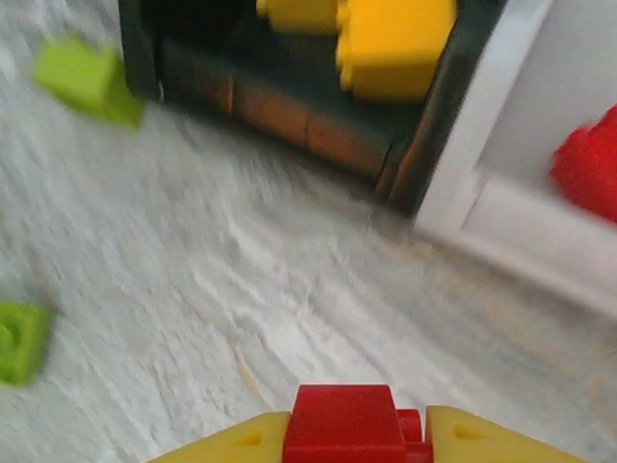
measured depth of the spot at pixel (147, 107) (metres):
0.23
measured depth of the white bin at pixel (584, 263) (metres):
0.15
direct distance the spot at pixel (259, 132)–the single red lego at pixel (339, 441) (metres):
0.14
nearer to lens (the spot at pixel (263, 328) / the spot at pixel (318, 416)):
spot at pixel (318, 416)
the single red lego at pixel (339, 441) camera range (metres):
0.07
the spot at pixel (367, 225) distance from lens (metres):
0.21
camera depth of the spot at pixel (179, 436) (metres):
0.20
depth to the spot at pixel (259, 132) (metres):
0.19
